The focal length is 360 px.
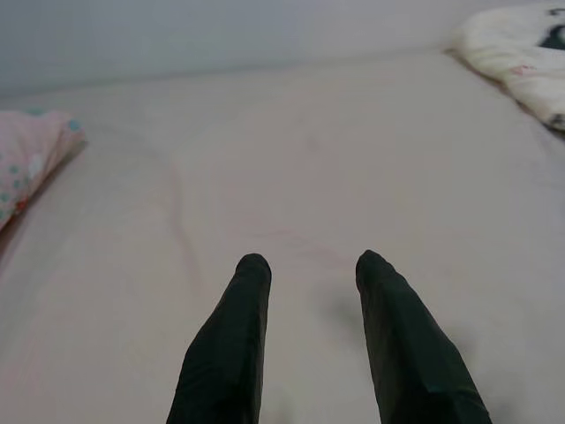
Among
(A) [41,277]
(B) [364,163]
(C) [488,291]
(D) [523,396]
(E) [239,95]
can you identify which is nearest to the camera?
(D) [523,396]

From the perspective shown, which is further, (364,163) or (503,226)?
(364,163)

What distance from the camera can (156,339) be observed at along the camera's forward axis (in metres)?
0.403

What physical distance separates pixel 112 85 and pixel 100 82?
0.039 metres

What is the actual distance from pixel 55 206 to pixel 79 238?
0.105 m

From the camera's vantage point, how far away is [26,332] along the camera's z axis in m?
0.423

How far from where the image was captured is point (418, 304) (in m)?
0.077

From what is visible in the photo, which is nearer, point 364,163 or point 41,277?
point 41,277

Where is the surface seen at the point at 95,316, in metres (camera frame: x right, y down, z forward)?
(-0.232, 0.132, 0.430)

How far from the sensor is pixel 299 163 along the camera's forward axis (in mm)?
597

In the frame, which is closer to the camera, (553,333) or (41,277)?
(553,333)

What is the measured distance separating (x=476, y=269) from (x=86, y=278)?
49.7 centimetres

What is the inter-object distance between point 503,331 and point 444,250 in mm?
113

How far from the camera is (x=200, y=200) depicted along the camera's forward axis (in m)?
0.556

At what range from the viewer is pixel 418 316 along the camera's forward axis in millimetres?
72

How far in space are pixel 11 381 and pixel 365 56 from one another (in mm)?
899

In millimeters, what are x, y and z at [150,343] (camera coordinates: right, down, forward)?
(-154, 153, 401)

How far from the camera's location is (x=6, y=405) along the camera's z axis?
36.9 centimetres

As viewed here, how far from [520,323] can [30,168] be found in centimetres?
70.7

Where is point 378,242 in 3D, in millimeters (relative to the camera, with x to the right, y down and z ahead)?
(120, 44, 466)

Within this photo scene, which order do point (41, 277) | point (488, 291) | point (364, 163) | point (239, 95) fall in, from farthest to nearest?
point (239, 95) > point (364, 163) > point (41, 277) > point (488, 291)

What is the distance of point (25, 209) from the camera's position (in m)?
0.580

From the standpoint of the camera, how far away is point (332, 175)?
569 millimetres
